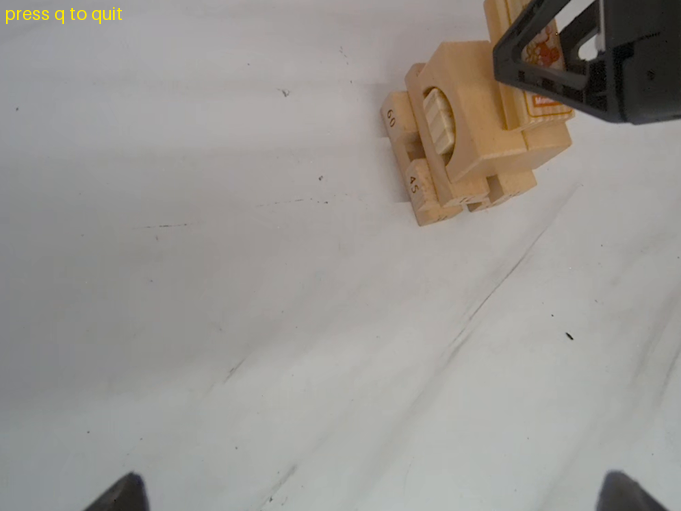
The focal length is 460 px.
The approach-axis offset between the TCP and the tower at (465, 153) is 15 centimeters.
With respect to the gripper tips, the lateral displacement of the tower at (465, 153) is 5 centimeters right.
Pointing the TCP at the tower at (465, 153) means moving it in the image up.
